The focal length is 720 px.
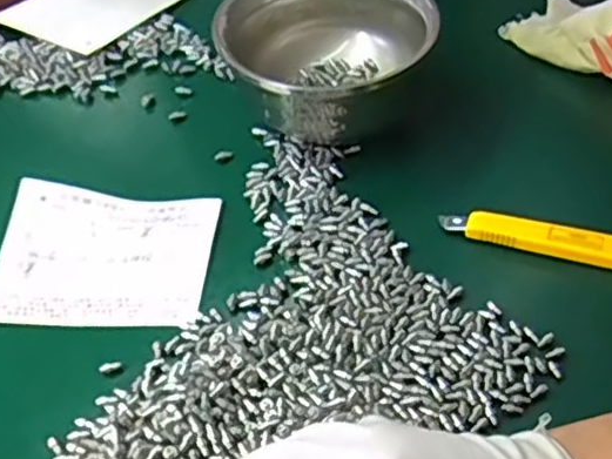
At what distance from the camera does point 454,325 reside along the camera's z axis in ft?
1.173

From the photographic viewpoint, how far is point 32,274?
0.423m

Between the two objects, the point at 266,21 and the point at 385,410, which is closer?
the point at 385,410

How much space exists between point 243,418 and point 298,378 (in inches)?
1.25

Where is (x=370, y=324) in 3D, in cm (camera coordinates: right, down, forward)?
(3.3, 4.9, 36.6)

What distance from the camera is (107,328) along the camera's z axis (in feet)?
1.285

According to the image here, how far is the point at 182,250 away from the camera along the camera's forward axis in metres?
0.423

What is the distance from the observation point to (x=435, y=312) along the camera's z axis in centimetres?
36.6

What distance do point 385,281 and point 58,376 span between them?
0.168 meters

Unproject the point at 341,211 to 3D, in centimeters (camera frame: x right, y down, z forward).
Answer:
(2.2, -0.8, 42.6)

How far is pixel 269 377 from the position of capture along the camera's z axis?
347 mm

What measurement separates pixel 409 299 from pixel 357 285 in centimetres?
2.9

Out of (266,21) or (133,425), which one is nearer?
(133,425)

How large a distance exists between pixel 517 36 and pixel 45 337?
36.5cm

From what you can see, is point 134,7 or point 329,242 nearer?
point 329,242

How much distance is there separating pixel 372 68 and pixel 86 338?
0.805ft

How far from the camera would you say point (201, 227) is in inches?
17.06

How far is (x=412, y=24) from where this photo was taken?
0.463 meters

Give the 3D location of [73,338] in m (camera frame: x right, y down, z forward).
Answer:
(-0.115, 0.058, 0.390)

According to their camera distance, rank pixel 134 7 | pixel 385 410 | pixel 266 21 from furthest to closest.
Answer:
pixel 134 7 > pixel 266 21 > pixel 385 410

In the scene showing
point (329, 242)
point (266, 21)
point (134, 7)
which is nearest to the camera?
point (329, 242)

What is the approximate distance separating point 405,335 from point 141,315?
0.453ft

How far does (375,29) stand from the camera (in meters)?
0.473
